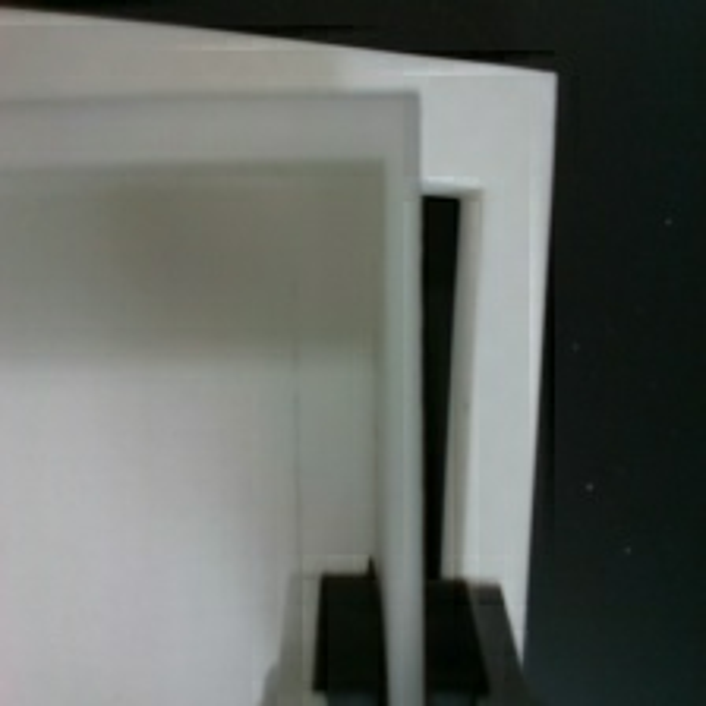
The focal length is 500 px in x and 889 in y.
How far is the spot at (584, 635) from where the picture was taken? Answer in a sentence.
I'd estimate 18.5 centimeters.
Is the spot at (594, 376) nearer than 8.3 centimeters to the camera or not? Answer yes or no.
No
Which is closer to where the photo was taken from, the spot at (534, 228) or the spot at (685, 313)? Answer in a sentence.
The spot at (534, 228) sits closer.
